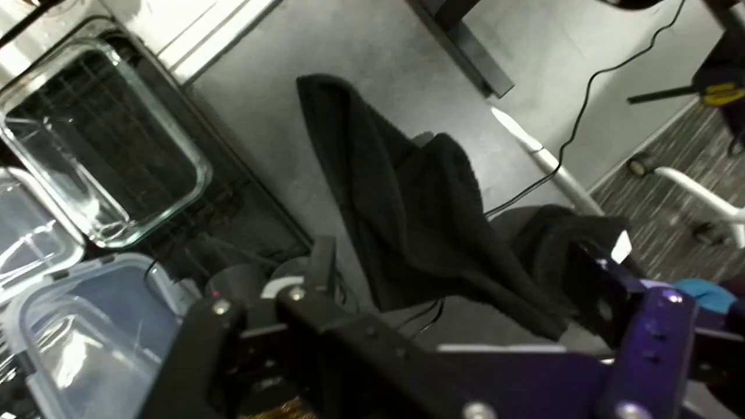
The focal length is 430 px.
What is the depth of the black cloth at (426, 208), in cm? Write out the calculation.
True size: about 17.0 cm
Edges: (356, 253), (475, 178)
Apparent size = sqrt((475 - 356)^2 + (253 - 178)^2) = 141 px
Distance = focal length * true size / apparent size = 430 * 17.0 / 141 = 51.8 cm
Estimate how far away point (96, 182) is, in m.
0.452
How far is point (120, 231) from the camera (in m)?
0.428
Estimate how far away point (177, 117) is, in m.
0.465
